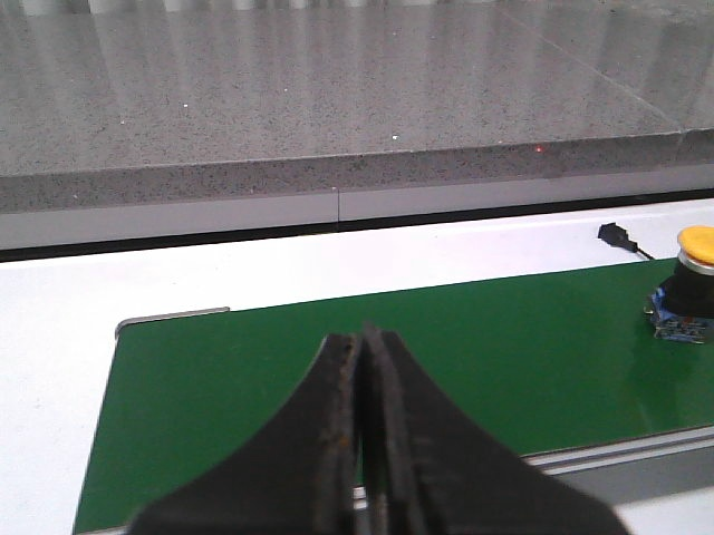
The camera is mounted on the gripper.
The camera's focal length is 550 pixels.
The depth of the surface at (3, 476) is 37 centimeters.
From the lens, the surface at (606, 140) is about 58 centimeters away.
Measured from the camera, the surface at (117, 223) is 57 centimeters away.
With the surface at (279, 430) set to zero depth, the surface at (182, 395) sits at 26 centimeters.
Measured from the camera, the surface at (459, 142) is 57 centimeters away.
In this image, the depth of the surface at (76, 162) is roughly 53 centimeters.
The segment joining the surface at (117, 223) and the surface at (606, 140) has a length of 52 centimeters.
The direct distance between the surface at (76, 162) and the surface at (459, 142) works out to 38 centimeters.
